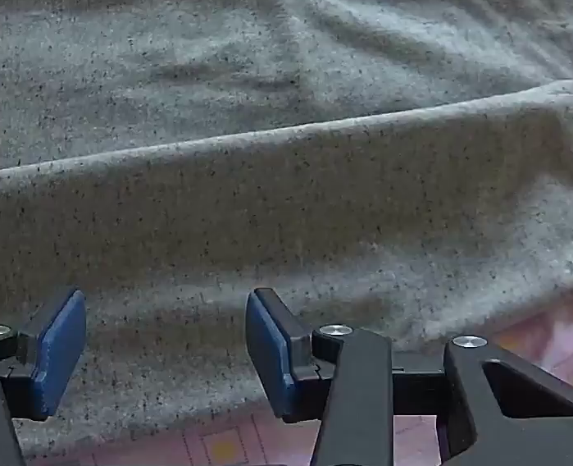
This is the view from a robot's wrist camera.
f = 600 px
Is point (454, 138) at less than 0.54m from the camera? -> Yes.
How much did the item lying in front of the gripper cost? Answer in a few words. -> Can't tell from the photo.
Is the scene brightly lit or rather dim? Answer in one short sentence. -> The scene is rather dim, with soft shadows.
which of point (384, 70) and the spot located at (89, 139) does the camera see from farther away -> Point (384, 70).
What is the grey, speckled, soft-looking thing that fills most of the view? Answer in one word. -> Fabric
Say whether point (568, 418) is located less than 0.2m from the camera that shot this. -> Yes.
